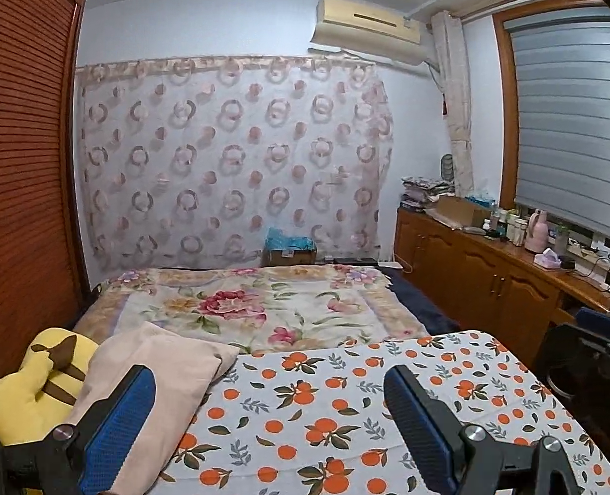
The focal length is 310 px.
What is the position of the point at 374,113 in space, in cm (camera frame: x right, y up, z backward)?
(51.6, 97.0, -204.2)

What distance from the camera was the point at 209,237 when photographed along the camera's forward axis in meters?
1.99

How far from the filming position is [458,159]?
1.98 metres

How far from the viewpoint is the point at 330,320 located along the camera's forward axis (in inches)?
41.23

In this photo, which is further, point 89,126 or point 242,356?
point 89,126

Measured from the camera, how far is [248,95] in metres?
1.81

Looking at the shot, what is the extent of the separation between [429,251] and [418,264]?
0.15m

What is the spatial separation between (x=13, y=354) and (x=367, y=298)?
126.6 centimetres

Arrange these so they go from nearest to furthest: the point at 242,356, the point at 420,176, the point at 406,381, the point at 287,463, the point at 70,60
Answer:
the point at 406,381, the point at 287,463, the point at 242,356, the point at 70,60, the point at 420,176

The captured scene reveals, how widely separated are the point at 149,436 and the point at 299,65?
2.14 meters

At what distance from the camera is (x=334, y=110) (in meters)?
1.97

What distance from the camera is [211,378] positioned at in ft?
1.13

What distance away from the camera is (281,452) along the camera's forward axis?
0.26 metres

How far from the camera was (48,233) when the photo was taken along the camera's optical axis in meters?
0.79

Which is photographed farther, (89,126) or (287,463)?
(89,126)

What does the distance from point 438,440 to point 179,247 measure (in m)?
2.08

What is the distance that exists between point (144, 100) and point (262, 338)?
1681mm

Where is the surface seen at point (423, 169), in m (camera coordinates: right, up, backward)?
(0.922, 0.625, -2.235)

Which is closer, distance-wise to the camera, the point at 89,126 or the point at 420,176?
the point at 89,126

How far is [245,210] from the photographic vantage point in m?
2.01

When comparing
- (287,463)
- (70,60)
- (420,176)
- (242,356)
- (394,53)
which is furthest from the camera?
(420,176)

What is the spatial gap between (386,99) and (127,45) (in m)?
1.83

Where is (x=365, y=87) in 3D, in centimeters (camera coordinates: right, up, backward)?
(45.9, 115.7, -197.9)
